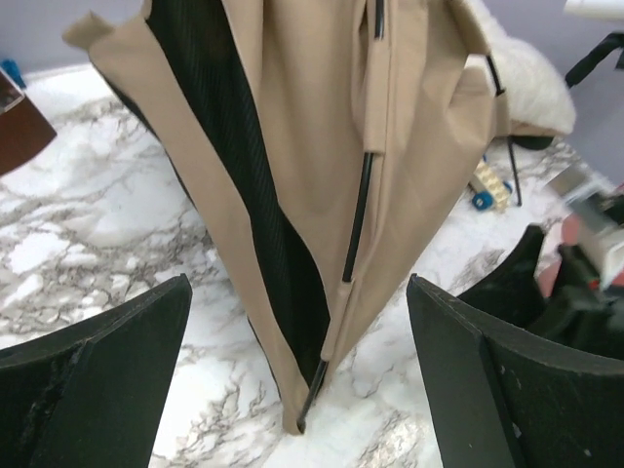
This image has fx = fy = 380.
Q: If you measured straight from point (251, 275) to point (286, 68) with a ruler, what would you get?
A: 17.0 cm
Q: How do point (545, 79) and point (584, 164) compare, which is closer to the camera?
A: point (545, 79)
Q: Work out how far point (584, 164) is from point (138, 51).
A: 74.1 cm
Q: Going by depth from the camera, is point (450, 343) the nearer one relative to point (251, 275)? Answer yes or no.
A: yes
Q: Point (138, 51): less than 20 cm from camera? Answer yes or no.
A: no
Q: Distance of point (450, 343) relative to point (283, 379)?
A: 27.9 cm
